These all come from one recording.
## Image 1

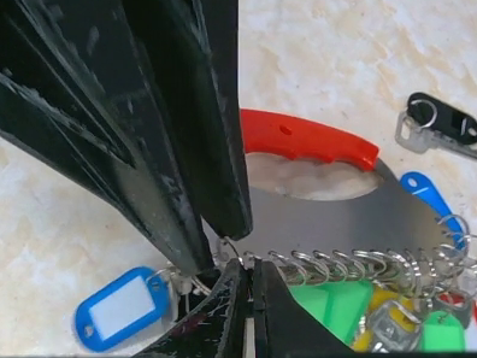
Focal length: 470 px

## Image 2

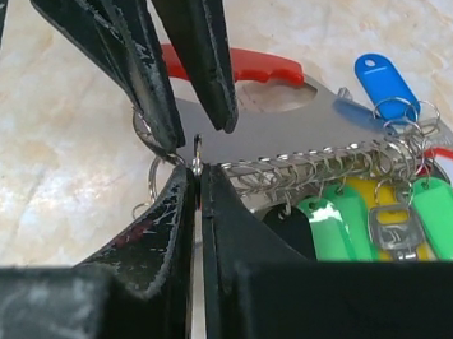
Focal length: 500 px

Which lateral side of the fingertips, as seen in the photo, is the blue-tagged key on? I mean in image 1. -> Left
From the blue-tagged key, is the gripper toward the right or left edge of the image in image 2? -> Left
